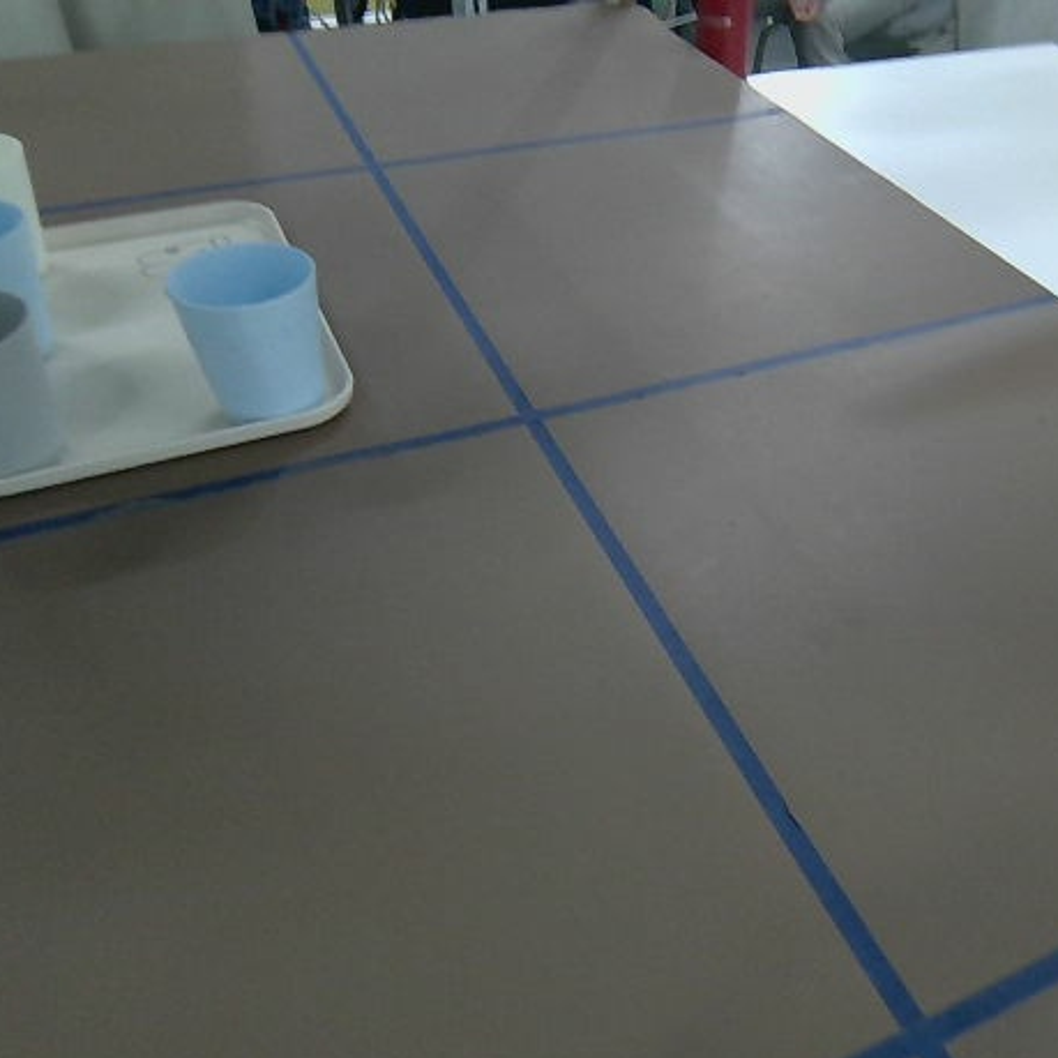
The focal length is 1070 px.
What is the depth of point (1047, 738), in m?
0.461
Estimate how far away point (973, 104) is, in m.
1.370
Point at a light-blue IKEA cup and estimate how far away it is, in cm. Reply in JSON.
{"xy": [247, 305], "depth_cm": 60.3}
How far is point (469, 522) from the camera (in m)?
0.558
